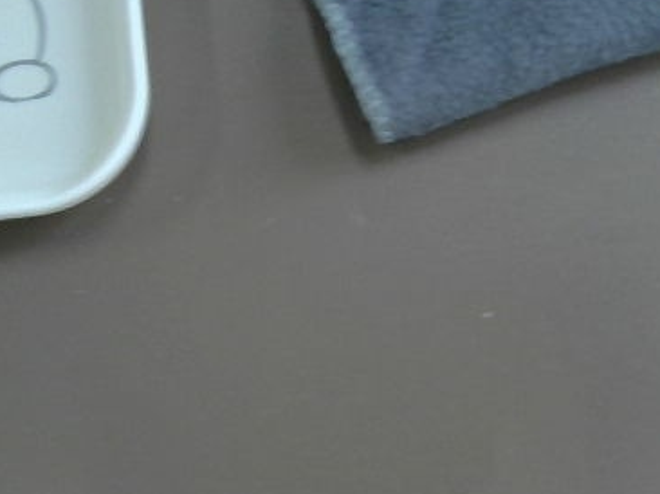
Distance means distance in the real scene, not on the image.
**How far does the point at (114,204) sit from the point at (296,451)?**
3.4 in or so.

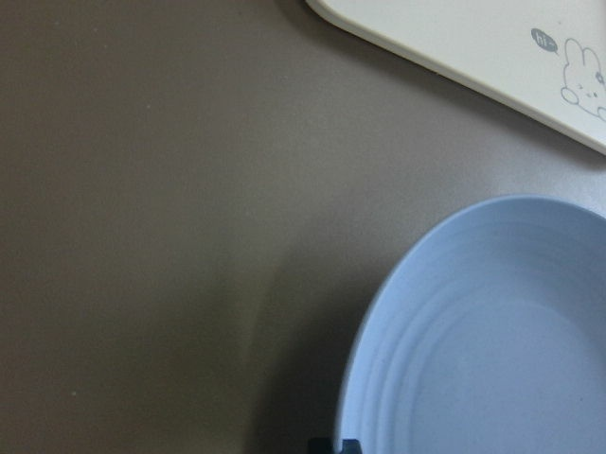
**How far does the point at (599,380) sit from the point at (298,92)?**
8.5 in or so.

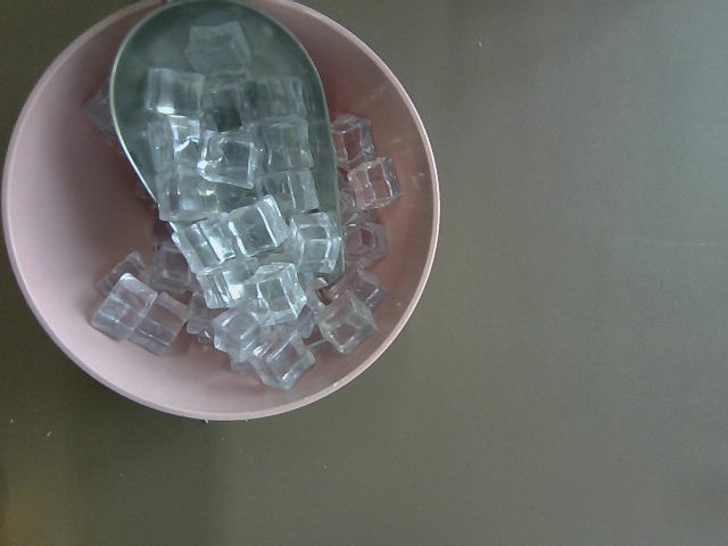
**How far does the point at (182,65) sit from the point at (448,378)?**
9.7 in or so.

